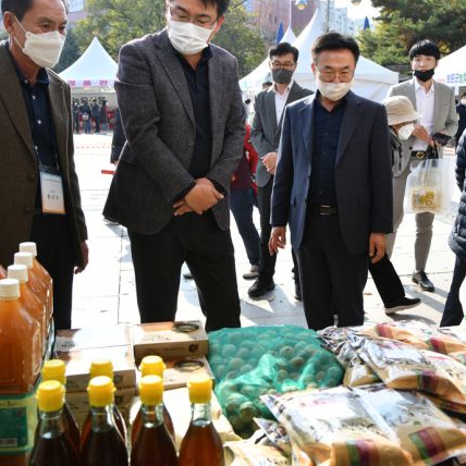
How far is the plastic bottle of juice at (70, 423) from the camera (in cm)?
110.9
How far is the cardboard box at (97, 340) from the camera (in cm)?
188.1
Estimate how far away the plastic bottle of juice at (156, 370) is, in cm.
116.2
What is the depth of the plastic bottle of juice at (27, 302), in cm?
140.8
